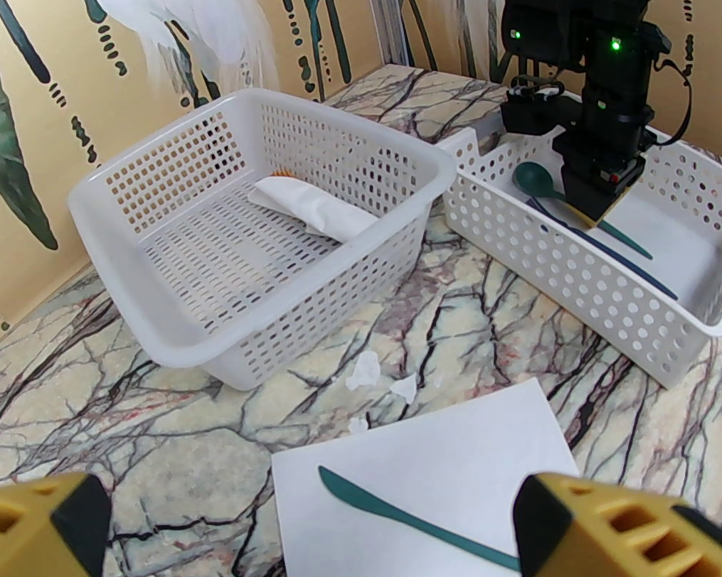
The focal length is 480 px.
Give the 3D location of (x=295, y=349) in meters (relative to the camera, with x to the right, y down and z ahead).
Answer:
(-0.048, 0.045, 0.351)

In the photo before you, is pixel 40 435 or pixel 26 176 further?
pixel 26 176

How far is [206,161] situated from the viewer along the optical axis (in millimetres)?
540

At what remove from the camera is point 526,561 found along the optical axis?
0.088 m

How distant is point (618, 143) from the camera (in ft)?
1.076

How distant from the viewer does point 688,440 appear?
262 millimetres

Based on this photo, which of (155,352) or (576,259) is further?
(576,259)

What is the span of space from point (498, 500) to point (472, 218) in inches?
9.20

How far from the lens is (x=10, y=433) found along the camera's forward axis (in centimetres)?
35.3

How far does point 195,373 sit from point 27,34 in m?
0.420

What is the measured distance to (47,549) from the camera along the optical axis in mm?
60

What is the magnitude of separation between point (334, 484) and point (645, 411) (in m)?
0.229

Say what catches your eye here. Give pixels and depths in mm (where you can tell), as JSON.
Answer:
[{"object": "darker fork", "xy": [635, 269]}, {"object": "long white basket", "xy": [575, 278], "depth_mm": 327}, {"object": "slim teal utensil", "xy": [411, 516], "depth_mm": 273}, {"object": "white paper napkin", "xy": [469, 435], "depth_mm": 308}, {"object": "teal round-bowled spoon", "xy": [532, 178], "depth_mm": 452}, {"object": "deeper white basket", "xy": [297, 315]}]

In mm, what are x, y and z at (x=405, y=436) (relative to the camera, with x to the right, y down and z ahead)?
(32, 102, 316)

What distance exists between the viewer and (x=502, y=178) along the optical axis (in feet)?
1.555

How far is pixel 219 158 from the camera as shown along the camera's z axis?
1.793 feet

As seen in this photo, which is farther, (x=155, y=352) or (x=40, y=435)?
(x=40, y=435)

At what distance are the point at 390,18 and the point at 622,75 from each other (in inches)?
23.44
